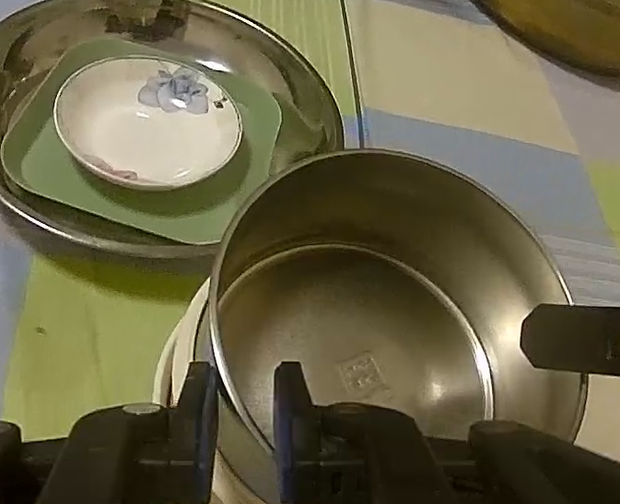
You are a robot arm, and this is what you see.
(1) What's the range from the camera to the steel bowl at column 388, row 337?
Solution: 8.5in
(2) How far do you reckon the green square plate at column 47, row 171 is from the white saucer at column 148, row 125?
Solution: 2.6in
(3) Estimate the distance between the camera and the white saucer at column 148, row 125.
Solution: 14.9in
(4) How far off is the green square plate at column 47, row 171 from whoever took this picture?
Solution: 13.4in
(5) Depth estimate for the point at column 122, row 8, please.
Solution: 15.4in
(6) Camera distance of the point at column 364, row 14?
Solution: 20.4in
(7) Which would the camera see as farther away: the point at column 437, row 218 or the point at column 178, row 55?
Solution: the point at column 178, row 55
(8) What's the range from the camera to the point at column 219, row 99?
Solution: 15.3in
